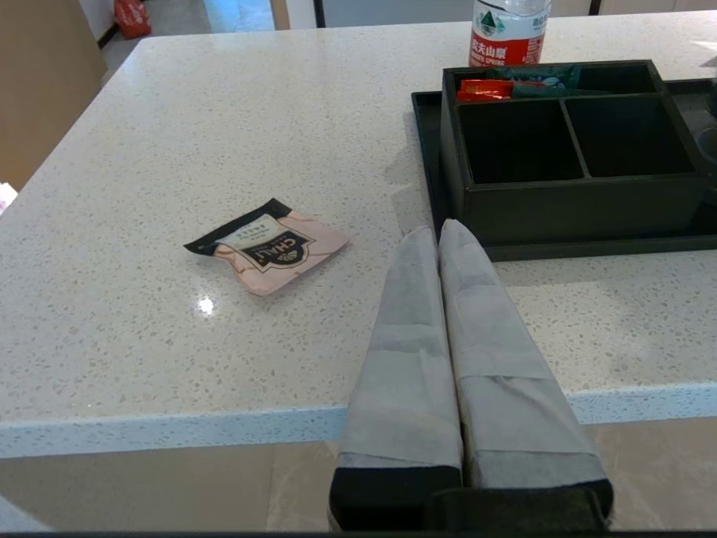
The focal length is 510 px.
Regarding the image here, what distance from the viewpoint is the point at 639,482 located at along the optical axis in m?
1.073

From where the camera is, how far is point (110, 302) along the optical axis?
36.8cm

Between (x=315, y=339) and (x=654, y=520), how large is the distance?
3.452 ft

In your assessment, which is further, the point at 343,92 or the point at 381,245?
the point at 343,92

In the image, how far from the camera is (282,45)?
2.246 ft

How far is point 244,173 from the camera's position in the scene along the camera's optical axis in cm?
47.0

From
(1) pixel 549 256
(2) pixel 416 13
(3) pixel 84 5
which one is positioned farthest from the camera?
(3) pixel 84 5

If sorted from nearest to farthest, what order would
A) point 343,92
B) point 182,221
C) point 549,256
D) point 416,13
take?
point 549,256, point 182,221, point 343,92, point 416,13

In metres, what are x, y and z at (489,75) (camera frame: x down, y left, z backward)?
(-0.147, -0.099, -0.383)

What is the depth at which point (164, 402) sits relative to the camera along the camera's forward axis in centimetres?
30.9

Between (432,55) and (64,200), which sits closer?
(64,200)

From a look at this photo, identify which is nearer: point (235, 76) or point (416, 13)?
point (235, 76)

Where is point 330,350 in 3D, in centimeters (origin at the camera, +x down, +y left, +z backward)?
(5.2, 1.8, -32.6)

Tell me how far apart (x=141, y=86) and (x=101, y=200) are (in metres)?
0.221

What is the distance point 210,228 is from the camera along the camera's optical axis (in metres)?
0.417

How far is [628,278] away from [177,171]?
0.391 meters

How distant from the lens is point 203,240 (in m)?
0.393

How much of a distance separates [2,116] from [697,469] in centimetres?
240.9

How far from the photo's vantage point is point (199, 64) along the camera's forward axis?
650 mm

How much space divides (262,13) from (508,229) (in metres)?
3.219

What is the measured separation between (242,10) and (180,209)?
3.180 meters

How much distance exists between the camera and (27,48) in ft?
6.866

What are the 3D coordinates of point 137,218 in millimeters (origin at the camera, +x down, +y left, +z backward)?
(-41, 183, -432)
